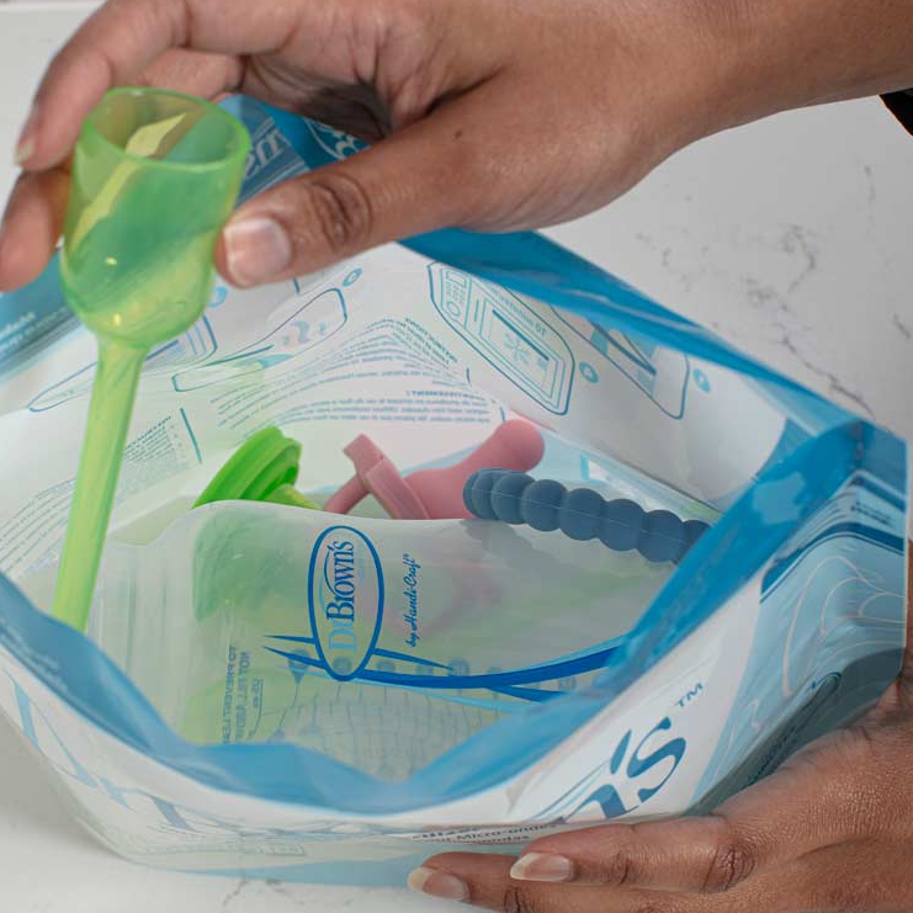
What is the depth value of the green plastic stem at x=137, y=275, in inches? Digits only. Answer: 15.9
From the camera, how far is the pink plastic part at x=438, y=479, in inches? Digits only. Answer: 20.5
